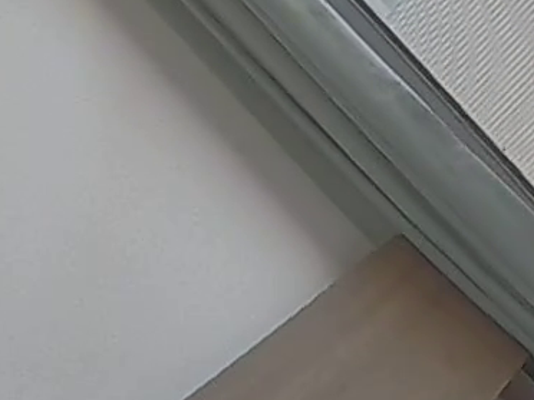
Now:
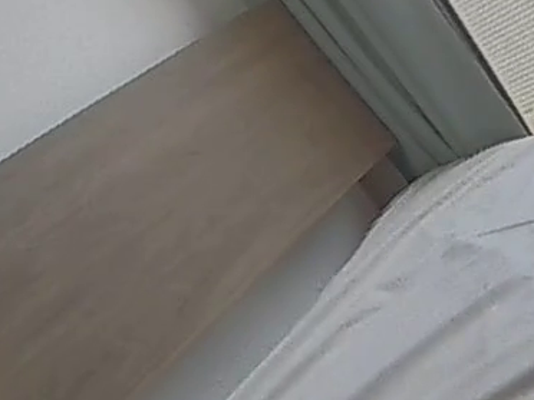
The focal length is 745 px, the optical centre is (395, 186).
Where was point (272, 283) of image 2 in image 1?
out of view
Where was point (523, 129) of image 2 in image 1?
out of view
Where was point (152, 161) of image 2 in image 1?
[305, 399]
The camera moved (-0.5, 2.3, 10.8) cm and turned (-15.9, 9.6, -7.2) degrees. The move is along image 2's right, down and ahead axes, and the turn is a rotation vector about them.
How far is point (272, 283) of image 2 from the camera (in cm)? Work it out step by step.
Same point in image 1: out of view, so can't triangulate
Estimated depth: about 130.7 cm
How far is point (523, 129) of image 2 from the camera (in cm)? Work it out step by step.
Same point in image 1: out of view, so can't triangulate
Estimated depth: about 139.1 cm
